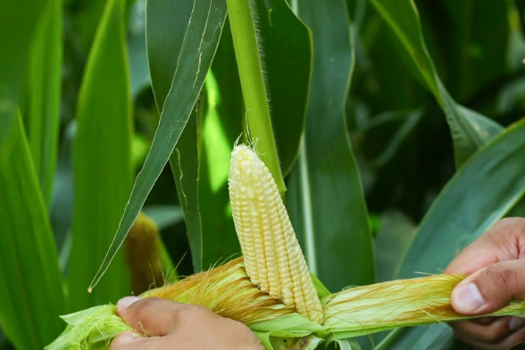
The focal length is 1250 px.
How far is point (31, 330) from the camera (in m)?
1.105
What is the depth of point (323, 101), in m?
1.152
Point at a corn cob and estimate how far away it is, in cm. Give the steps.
Pixel: (269, 237)
Edge pixels: (234, 150), (313, 321)
Apparent size = sqrt((313 - 234)^2 + (321 - 150)^2) = 188 px
Real size: about 14.0 cm
Distance = focal length * real size / apparent size = 1250 * 14.0 / 188 = 93.1 cm
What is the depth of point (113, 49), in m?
1.132
